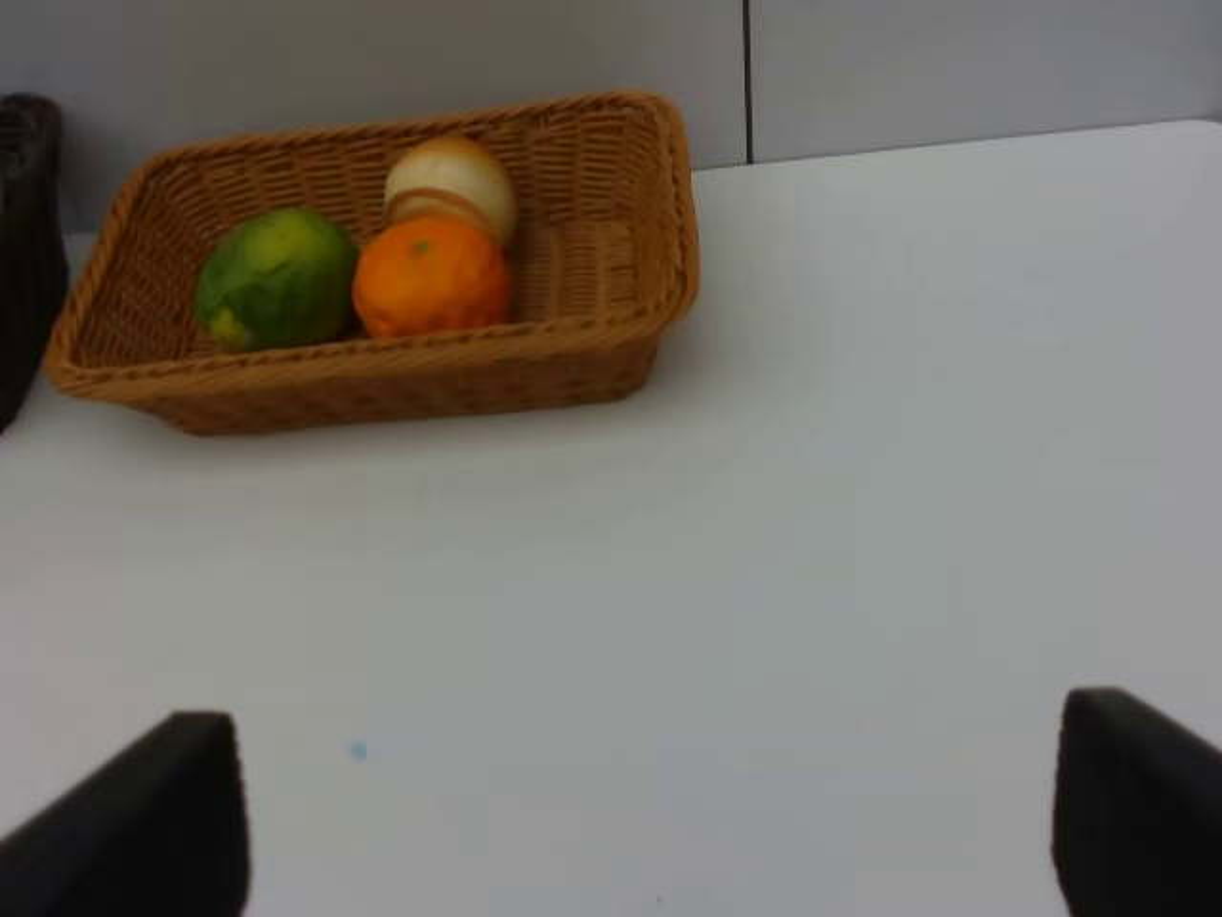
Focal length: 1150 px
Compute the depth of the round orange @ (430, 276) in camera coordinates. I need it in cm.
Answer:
53.0
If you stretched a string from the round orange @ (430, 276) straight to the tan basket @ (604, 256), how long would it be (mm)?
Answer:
125
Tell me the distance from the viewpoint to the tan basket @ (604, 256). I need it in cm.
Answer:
62.3
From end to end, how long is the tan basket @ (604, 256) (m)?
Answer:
0.296
